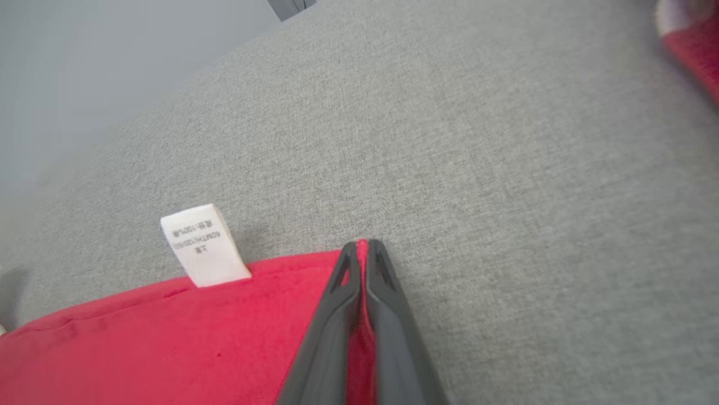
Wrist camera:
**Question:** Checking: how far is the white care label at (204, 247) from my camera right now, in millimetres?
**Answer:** It's 104 mm away.

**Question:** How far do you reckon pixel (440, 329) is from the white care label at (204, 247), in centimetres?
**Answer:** About 8.8 cm, straight-line.

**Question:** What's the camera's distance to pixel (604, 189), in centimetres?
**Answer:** It's about 8.2 cm away.

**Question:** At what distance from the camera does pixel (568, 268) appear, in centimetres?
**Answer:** Estimated at 7.8 cm.

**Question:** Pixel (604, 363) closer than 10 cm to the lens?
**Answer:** Yes

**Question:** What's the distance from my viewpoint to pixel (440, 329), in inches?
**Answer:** 3.3 in, roughly.

